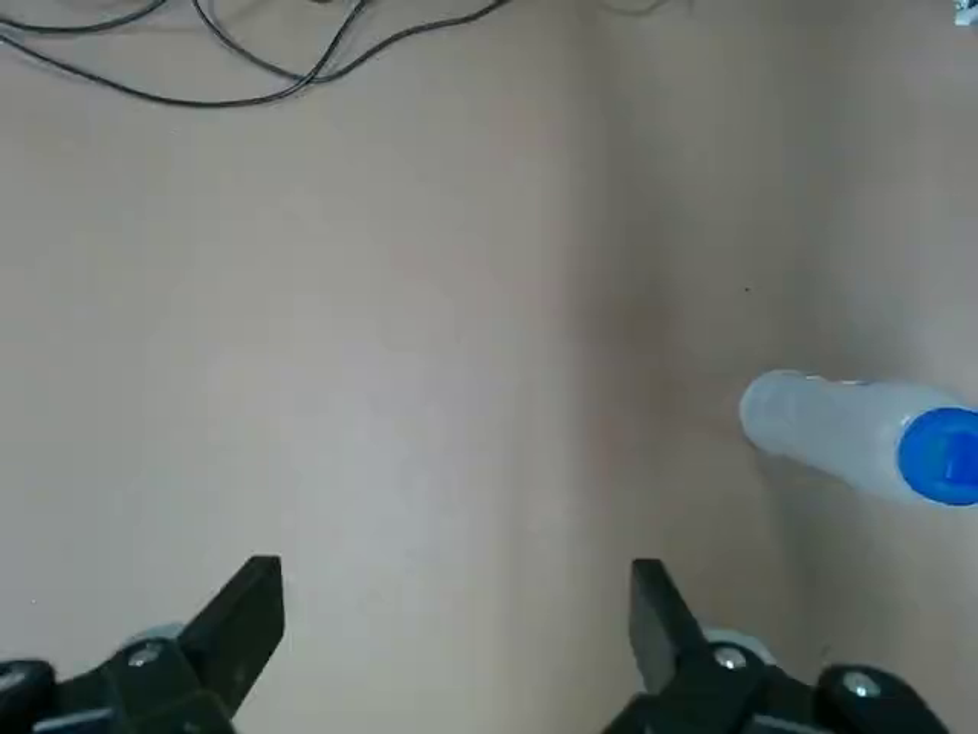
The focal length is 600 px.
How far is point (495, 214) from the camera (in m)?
0.61
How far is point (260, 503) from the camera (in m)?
0.62
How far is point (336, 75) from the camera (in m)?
0.60
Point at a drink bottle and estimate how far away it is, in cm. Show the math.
Pixel: (856, 435)
Edge pixels: (855, 488), (866, 382)
Size in pixels = √((866 − 855)² + (488 − 382)²) = 107 px
Physical size ≈ 8.1 cm
Depth = focal length × physical size / size in pixels = 600 × 8.1 / 107 = 45.4 cm
